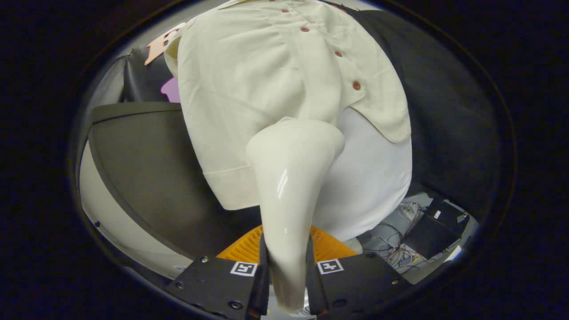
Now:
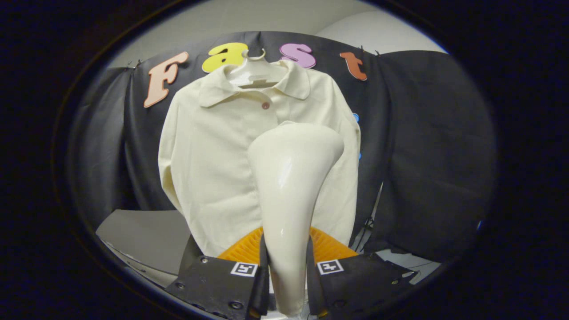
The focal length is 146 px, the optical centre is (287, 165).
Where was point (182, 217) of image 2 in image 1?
[178, 118]
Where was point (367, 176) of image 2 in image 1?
hidden
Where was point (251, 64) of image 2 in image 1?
out of view
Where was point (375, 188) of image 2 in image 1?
hidden
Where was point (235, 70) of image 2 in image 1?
out of view
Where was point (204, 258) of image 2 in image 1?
on the gripper
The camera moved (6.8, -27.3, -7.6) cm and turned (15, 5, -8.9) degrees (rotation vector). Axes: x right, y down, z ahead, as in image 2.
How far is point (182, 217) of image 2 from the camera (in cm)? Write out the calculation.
Same point in image 1: (178, 118)
Lens distortion: too large to triangulate
Estimated depth: about 32.7 cm
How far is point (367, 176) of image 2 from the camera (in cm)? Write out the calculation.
Same point in image 1: hidden, so can't triangulate
Estimated depth: about 74.6 cm
